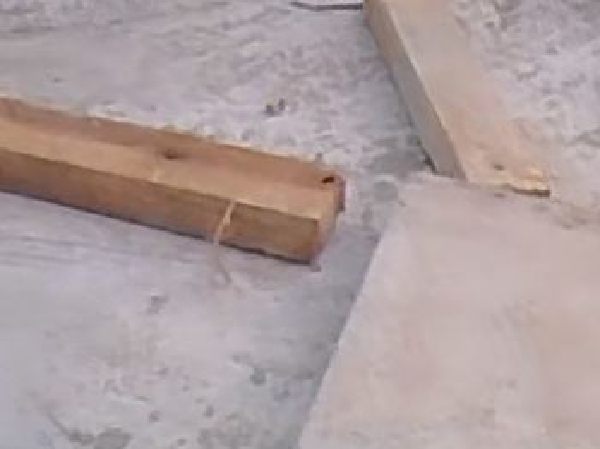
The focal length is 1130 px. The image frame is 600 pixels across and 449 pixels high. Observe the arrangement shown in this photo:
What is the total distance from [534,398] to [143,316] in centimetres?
24.2

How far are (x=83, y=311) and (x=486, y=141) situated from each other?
0.300 metres

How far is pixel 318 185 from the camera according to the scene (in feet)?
2.416

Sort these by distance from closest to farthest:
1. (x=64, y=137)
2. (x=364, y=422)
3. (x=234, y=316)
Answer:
(x=364, y=422) < (x=234, y=316) < (x=64, y=137)

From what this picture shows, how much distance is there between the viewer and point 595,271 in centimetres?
67.3

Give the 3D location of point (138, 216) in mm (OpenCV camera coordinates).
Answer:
(-110, -5, 767)

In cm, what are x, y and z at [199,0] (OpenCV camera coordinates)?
(-9.5, -21.1, 106.6)

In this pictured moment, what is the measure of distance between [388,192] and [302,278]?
12.1 cm

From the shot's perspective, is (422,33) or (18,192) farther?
(422,33)

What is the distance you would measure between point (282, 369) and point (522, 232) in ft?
0.559

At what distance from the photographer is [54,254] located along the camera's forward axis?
742 mm

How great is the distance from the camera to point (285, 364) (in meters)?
0.663

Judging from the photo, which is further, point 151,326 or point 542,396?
point 151,326

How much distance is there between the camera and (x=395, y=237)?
0.683m

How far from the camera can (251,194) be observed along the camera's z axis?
73.1 centimetres

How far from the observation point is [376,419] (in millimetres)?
571

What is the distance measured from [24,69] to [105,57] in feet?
0.228

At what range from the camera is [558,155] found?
33.30 inches

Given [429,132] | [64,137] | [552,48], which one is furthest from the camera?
[552,48]

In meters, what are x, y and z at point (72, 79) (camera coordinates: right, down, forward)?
(-0.189, -0.121, 0.937)

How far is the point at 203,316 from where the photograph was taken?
0.698m

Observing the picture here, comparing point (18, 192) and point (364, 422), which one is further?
point (18, 192)

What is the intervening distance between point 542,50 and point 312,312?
39.6 cm
